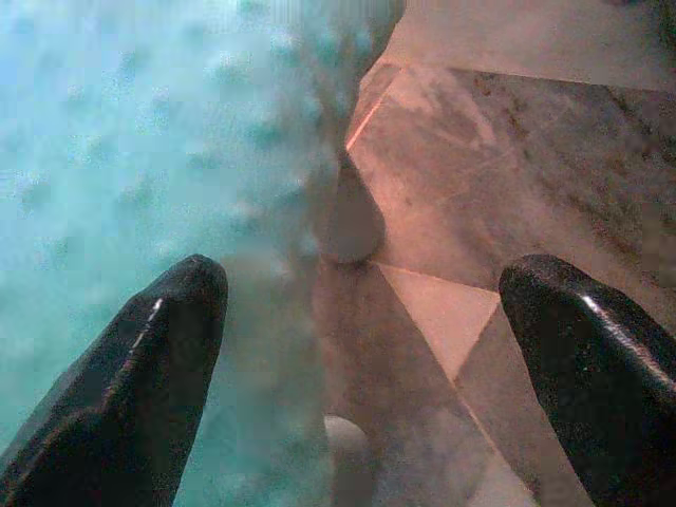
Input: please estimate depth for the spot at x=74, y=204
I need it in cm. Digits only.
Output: 11.0
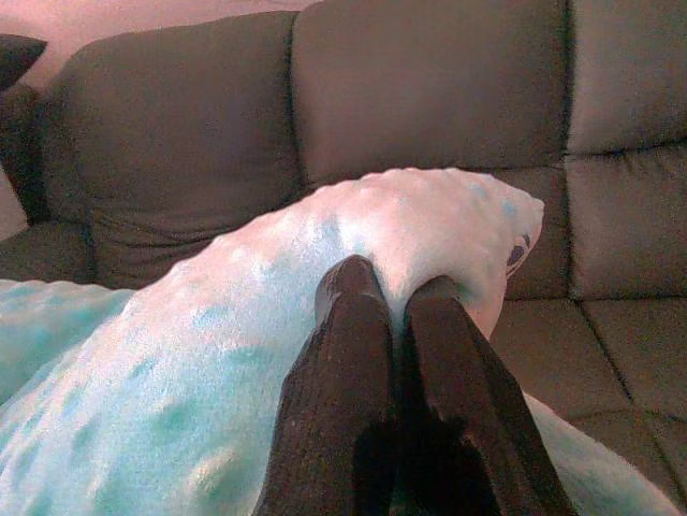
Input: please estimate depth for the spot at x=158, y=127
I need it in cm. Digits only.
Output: 87.8
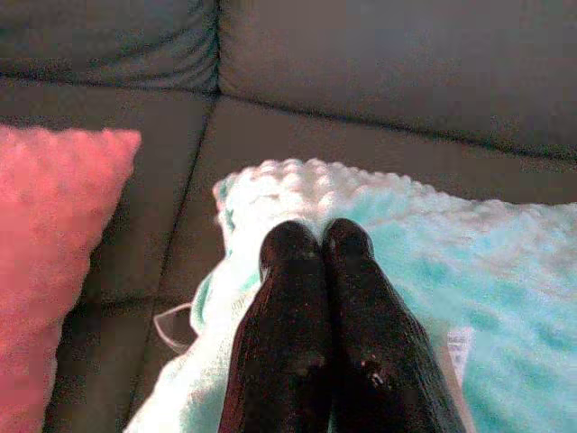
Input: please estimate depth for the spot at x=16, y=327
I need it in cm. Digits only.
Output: 20.4
